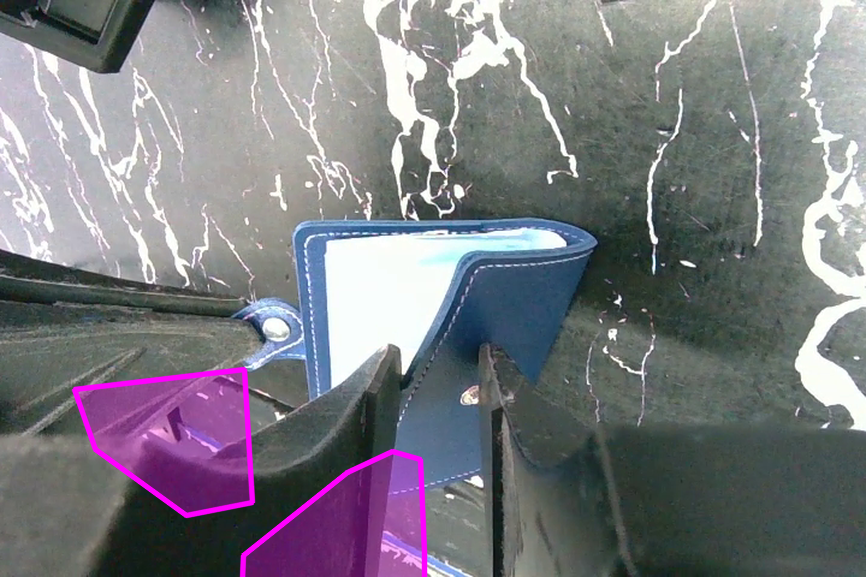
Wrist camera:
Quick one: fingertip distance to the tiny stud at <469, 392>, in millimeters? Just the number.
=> 19
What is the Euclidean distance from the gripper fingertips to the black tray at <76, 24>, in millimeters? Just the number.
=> 179
